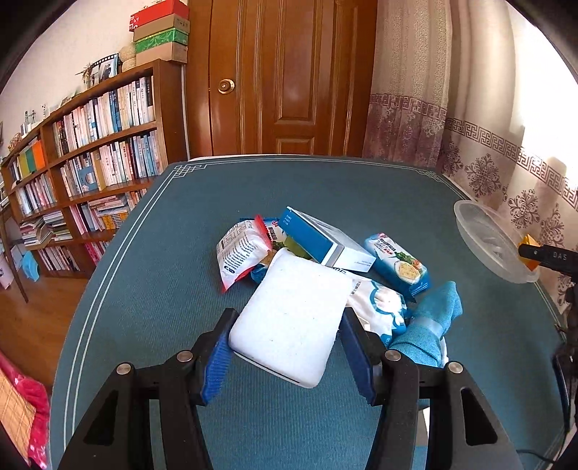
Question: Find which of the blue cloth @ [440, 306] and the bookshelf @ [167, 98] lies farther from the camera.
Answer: The bookshelf

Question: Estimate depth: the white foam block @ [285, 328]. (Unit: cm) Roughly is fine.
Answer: 9 centimetres

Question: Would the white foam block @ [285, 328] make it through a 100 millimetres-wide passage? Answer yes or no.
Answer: Yes

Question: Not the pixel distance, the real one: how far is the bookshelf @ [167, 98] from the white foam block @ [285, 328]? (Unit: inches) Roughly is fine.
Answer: 37 inches

